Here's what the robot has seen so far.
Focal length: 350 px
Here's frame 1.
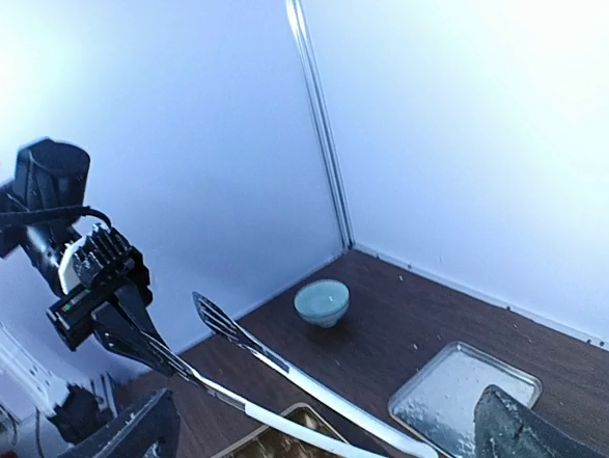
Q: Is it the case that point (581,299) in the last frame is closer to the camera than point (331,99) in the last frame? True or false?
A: true
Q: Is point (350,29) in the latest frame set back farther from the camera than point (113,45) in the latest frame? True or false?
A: true
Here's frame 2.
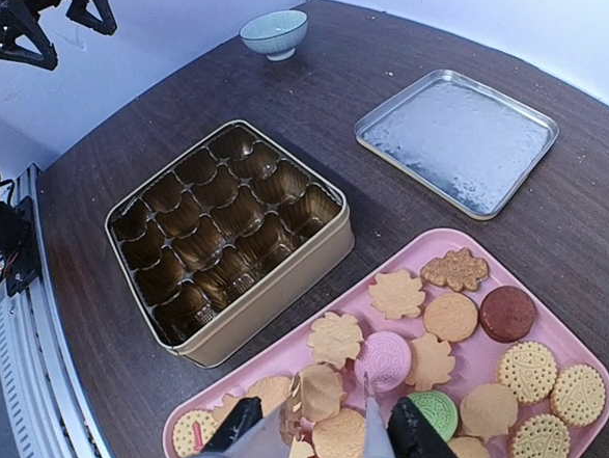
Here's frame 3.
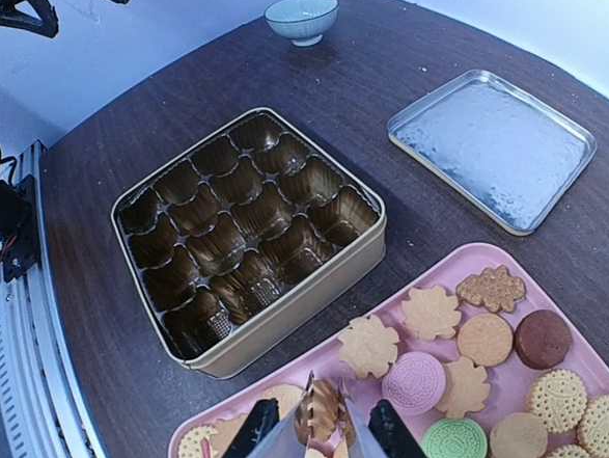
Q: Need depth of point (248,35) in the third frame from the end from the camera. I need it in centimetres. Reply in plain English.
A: The camera is 69.0 centimeters from point (248,35) in the third frame from the end.
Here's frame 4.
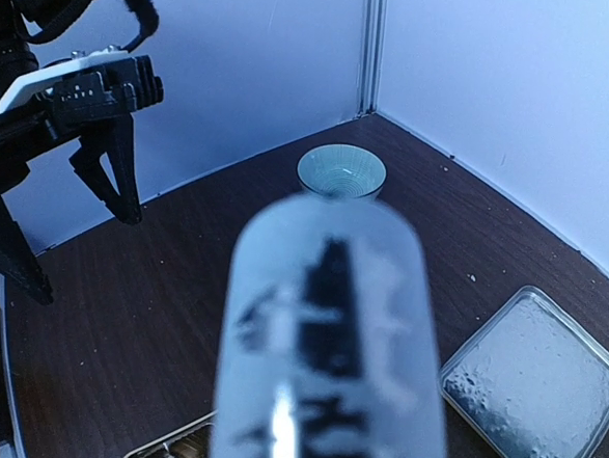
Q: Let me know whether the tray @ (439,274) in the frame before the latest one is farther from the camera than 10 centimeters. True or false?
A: true
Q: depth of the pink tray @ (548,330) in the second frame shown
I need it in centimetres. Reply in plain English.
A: 21.9 centimeters, roughly.
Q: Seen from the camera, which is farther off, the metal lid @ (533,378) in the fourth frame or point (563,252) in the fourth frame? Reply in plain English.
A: Point (563,252) in the fourth frame is the more distant one.
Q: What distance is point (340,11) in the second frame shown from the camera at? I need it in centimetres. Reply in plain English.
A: Roughly 61.1 centimeters from the viewpoint.
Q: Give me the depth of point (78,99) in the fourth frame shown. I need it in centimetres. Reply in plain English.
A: 12.6 centimeters.
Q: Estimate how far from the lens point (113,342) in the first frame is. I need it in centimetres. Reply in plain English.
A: 26.3 centimeters.
